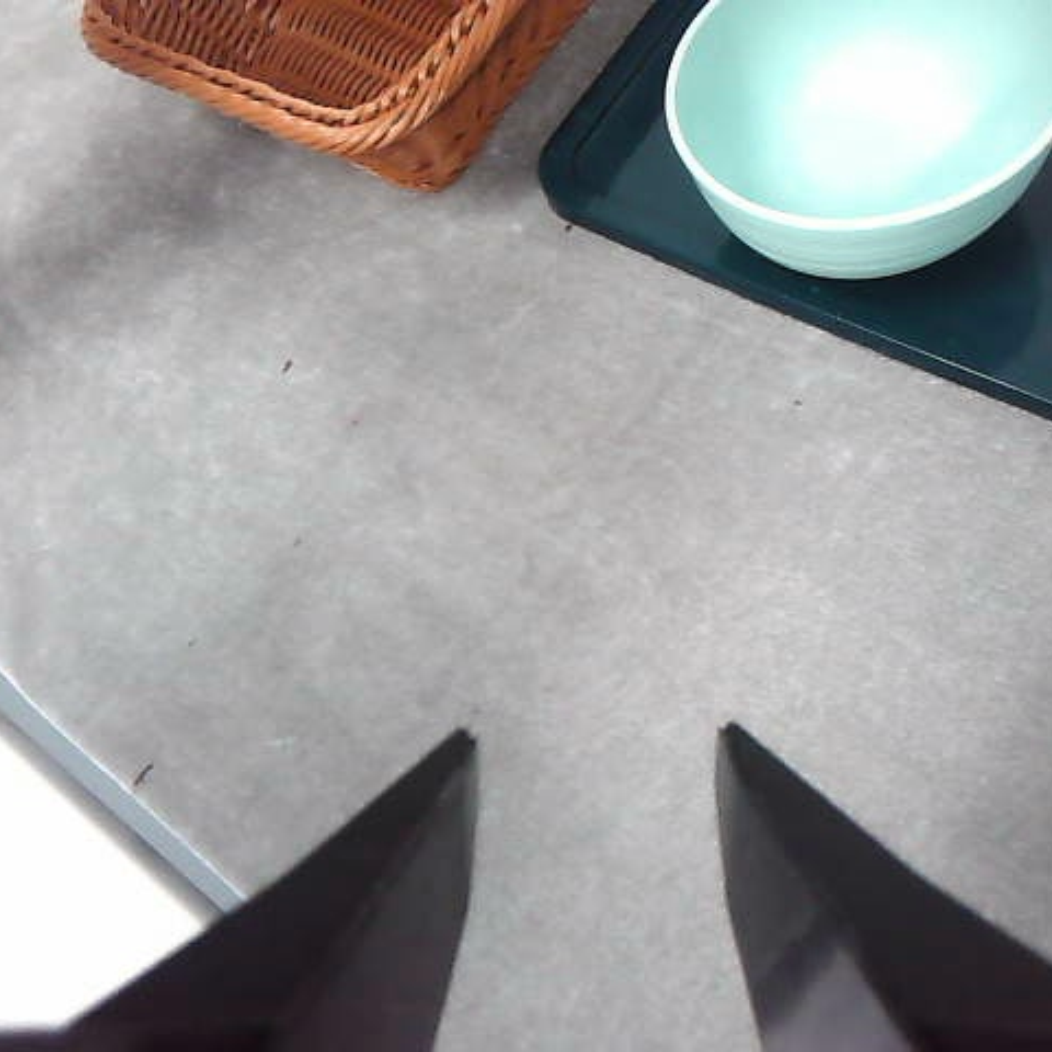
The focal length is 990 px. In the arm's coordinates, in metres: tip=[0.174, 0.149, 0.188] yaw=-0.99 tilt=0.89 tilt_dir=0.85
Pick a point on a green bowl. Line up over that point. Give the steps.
Green bowl: at (860, 136)
Going straight down, the gripper lands at: (782, 911)
Gap right in the image ~ 0.051 m
Gap up in the image ~ 0.252 m
Image right, in the arm's axes = (cos(yaw), sin(yaw)) = (cos(-0.99), sin(-0.99)) = (0.549, -0.836)
Image up, in the arm's axes = (-sin(yaw), cos(yaw)) = (0.836, 0.549)
Move = gap right * image right + gap up * image up = 0.051 * (0.549, -0.836) + 0.252 * (0.836, 0.549) = (0.239, 0.096) m
New position = tip + move = (0.174, 0.149) + (0.239, 0.096) = (0.413, 0.245) m
Length of the move = sqrt(0.239**2 + 0.096**2) = 0.258 m
Already lined up (within 0.02 m)? 0.258 >= 0.02, so no
